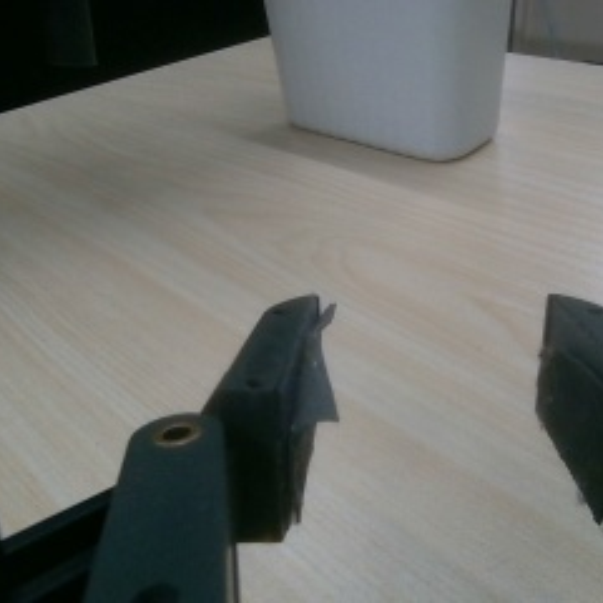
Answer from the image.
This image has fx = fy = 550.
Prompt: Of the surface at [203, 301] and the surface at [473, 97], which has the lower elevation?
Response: the surface at [203, 301]

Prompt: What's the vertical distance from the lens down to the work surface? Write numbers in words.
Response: fourteen centimetres

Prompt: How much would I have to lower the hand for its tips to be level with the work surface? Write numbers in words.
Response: six centimetres

